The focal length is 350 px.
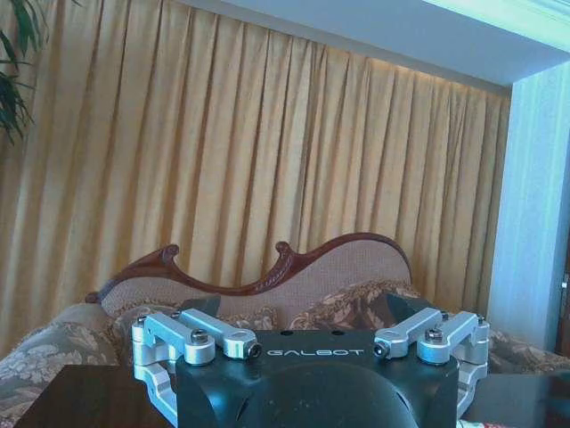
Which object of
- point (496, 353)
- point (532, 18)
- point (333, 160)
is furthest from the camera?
point (333, 160)

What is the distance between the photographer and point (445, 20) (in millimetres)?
1851

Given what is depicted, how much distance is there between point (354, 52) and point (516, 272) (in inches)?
71.94

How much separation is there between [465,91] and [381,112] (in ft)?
2.603

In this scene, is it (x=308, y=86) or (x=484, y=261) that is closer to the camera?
(x=308, y=86)

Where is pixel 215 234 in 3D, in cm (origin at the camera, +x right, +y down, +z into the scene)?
(-44.5, 10.7, 223.3)

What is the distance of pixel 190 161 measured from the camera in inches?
85.96

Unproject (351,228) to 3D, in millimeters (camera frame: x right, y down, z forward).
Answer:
(458, 74, 2467)

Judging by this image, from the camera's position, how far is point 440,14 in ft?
5.929

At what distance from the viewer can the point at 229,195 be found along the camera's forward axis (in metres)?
2.263

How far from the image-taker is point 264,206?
2284mm

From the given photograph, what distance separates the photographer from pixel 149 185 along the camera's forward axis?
2130 millimetres

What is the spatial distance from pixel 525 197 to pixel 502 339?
1.218 meters

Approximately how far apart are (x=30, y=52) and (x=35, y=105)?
11.49 inches

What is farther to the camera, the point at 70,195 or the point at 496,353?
the point at 70,195

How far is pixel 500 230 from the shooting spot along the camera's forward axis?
227.8 centimetres

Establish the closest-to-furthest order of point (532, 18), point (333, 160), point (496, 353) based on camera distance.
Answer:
point (496, 353) < point (532, 18) < point (333, 160)

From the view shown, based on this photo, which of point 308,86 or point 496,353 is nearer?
point 496,353

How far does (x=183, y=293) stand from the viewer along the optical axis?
1.643 meters

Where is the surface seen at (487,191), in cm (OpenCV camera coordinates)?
(161.5, -21.5, 279.4)

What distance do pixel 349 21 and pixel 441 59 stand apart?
694mm

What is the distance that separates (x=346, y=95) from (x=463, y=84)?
101.6 centimetres

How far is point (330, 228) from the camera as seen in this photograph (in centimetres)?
251.7
